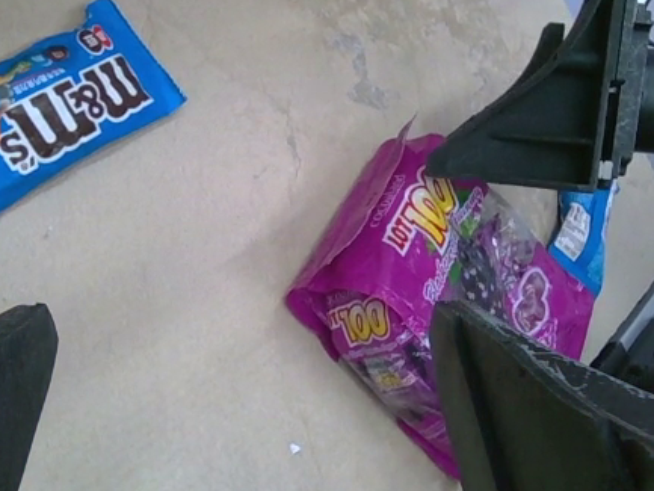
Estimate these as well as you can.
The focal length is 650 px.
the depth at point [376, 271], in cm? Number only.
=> 30.3
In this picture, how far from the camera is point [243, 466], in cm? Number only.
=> 29.7
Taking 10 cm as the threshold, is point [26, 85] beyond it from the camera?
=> Yes
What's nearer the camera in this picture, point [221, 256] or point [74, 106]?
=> point [74, 106]
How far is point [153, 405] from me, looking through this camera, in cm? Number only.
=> 27.7
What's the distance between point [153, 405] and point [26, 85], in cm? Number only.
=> 14.5
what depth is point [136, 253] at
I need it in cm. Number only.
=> 29.1
